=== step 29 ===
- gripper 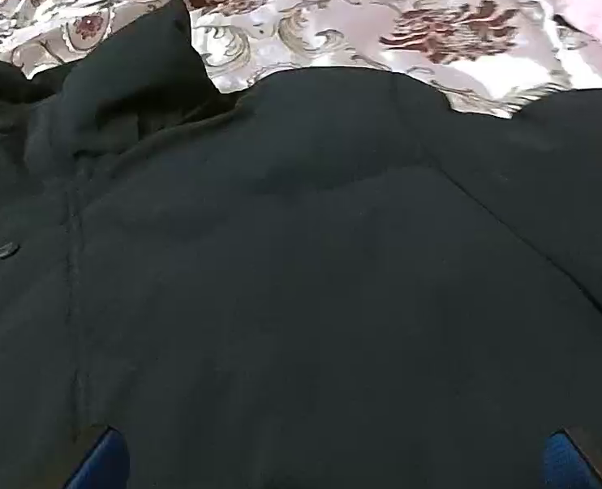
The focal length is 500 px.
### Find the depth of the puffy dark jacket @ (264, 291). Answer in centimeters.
18.2

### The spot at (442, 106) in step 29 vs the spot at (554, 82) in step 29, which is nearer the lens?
spot at (442, 106) in step 29

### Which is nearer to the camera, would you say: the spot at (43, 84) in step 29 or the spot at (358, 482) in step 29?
spot at (358, 482) in step 29

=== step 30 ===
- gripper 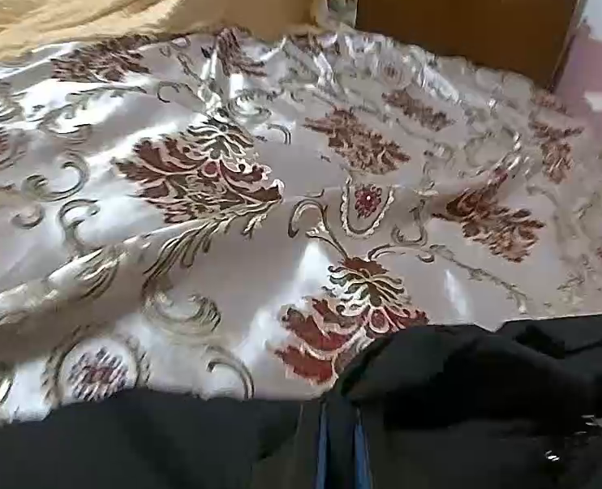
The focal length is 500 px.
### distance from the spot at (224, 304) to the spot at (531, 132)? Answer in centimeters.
82.6

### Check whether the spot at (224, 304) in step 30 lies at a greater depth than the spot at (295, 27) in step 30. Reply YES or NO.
NO

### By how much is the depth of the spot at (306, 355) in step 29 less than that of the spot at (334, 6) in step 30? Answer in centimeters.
104.3

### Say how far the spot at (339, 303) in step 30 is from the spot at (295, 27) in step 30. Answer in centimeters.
94.2

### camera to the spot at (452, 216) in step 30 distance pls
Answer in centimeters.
56.4

